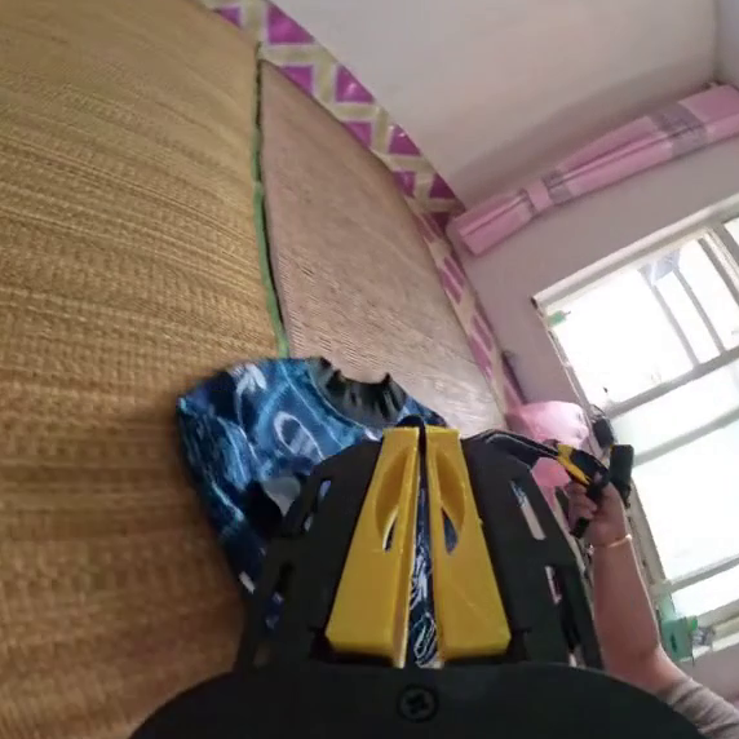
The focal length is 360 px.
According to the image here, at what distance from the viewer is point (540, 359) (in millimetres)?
1628

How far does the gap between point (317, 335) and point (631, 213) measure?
1.825 m

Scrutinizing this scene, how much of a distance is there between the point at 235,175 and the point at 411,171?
1414 millimetres

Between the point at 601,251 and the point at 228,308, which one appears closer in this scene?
the point at 228,308

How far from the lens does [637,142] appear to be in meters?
1.340

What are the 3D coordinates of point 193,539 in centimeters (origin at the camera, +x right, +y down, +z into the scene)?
(-13.7, 12.0, 24.0)

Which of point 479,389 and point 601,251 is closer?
point 479,389

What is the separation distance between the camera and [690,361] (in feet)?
4.300

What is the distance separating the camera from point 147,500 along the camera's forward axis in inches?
9.03

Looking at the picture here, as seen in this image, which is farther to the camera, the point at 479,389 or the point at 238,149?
the point at 479,389

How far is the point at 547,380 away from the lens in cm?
159.1

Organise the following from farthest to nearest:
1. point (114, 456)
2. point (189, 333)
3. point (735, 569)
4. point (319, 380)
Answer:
1. point (735, 569)
2. point (319, 380)
3. point (189, 333)
4. point (114, 456)

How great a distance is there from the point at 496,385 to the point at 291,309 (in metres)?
0.980

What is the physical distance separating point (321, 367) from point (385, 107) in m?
1.476

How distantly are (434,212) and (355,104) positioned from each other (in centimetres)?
80.5

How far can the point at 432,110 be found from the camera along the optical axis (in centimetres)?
144.4

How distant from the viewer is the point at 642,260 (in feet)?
4.853

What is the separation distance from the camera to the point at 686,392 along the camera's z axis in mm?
1298

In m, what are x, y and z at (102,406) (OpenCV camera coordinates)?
(-0.201, 0.020, 0.236)

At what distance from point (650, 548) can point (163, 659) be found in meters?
1.908

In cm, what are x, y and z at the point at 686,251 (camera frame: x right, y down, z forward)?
(159.9, -69.8, 139.4)

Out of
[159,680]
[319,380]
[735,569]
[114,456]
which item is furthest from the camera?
[735,569]

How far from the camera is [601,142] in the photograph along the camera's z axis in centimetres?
145.3
